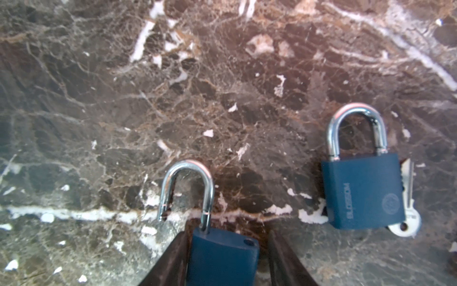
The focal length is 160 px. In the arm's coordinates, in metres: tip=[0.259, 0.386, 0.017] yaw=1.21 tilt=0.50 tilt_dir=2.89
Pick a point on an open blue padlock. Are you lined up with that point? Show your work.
Open blue padlock: at (222, 257)
Going straight down, the gripper lands at: (225, 240)
Error right in the picture: about 0.000 m
Error up in the picture: about -0.002 m
Picture right, in the arm's axes = (cos(yaw), sin(yaw)) = (cos(1.21), sin(1.21)) = (0.353, 0.936)
Picture up, in the arm's axes = (-sin(yaw), cos(yaw)) = (-0.936, 0.353)
Move = error right * picture right + error up * picture up = 0.000 * (0.353, 0.936) + (-0.002) * (-0.936, 0.353) = (0.002, -0.001) m
New position = tip + move = (0.259, 0.386) + (0.002, -0.001) = (0.261, 0.385) m
Length of the move = sqrt(0.002^2 + (-0.001)^2) = 0.002 m
Lined up (within 0.02 m)? 0.002 < 0.02, so yes
